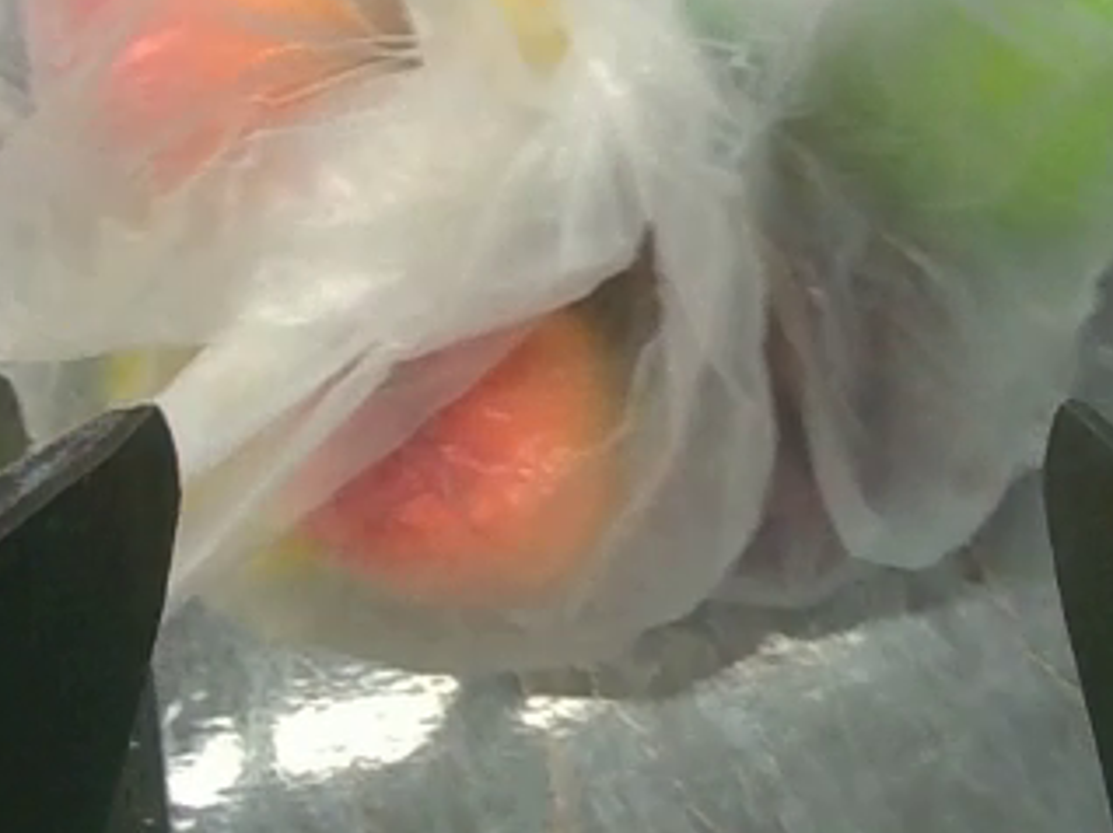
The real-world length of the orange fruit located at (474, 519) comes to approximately 0.054 metres.
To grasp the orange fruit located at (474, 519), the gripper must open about 0.036 metres.
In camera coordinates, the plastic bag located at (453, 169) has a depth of 0.240 metres.
